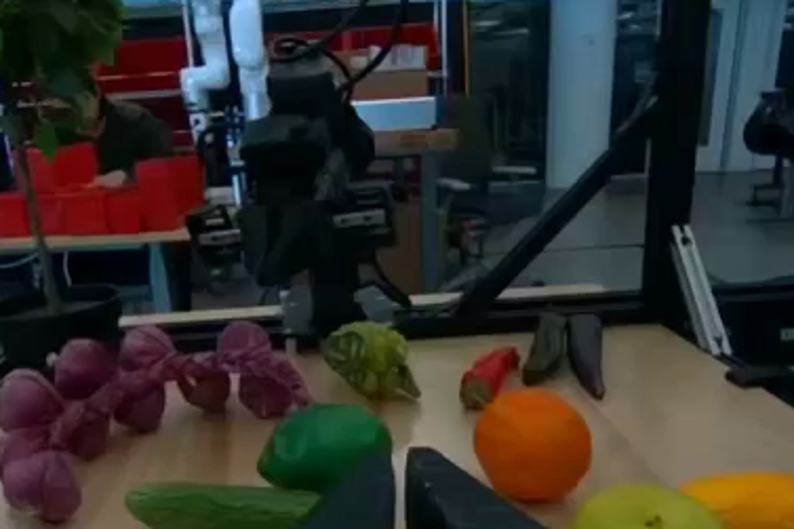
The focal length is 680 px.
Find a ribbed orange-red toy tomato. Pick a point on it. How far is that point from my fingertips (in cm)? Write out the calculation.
Where the fingertips would meet: at (408, 486), depth: about 11.0 cm
Ribbed orange-red toy tomato: at (531, 441), depth: about 41.7 cm
Forward = object depth - fingertip depth = 41.7 - 11.0 = 30.7 cm
Right of the fingertips: about 10.4 cm
Down from the fingertips: about 2.7 cm
Total distance = sqrt(forward^2 + right^2 + down^2) = sqrt(30.7^2 + 10.4^2 + 2.7^2) = 32.5 cm
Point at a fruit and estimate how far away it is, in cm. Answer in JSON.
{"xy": [643, 527], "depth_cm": 30.9}
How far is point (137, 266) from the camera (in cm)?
250.5
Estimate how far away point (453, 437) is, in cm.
53.9
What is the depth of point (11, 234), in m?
2.297
